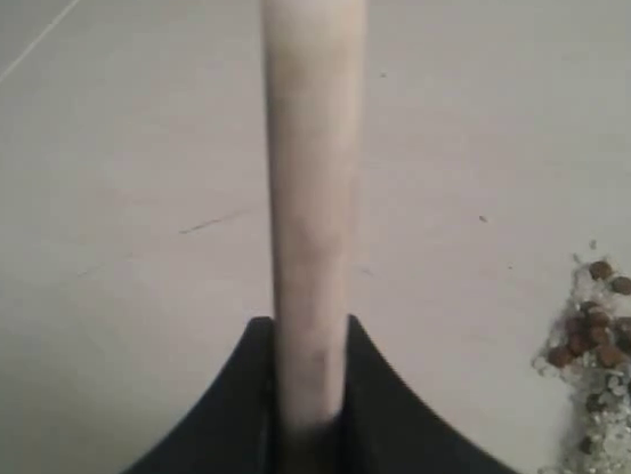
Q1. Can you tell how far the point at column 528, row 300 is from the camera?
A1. Judging by eye, the point at column 528, row 300 is 23.4 centimetres from the camera.

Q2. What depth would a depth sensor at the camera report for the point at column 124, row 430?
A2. The depth at the point at column 124, row 430 is 25.8 centimetres.

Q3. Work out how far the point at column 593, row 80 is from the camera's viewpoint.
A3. From the lens, the point at column 593, row 80 is about 29.5 centimetres away.

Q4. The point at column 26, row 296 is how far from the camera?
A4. The distance between the lens and the point at column 26, row 296 is 33.6 centimetres.

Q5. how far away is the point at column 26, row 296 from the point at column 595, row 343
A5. Taking depth into account, the point at column 595, row 343 and the point at column 26, row 296 are 30.0 centimetres apart.

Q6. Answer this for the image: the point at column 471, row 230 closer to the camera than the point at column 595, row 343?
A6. No.

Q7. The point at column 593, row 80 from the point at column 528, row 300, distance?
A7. As the crow flies, the point at column 593, row 80 to the point at column 528, row 300 is 13.6 centimetres.

